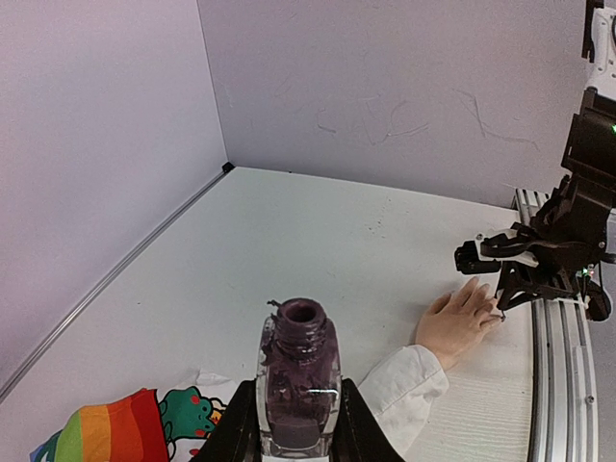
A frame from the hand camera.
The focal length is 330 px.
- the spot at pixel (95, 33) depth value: 17.6 inches
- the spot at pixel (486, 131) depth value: 22.6 inches
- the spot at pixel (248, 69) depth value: 28.3 inches
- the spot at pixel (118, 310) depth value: 19.4 inches
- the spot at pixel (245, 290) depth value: 20.1 inches
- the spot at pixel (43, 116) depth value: 16.0 inches
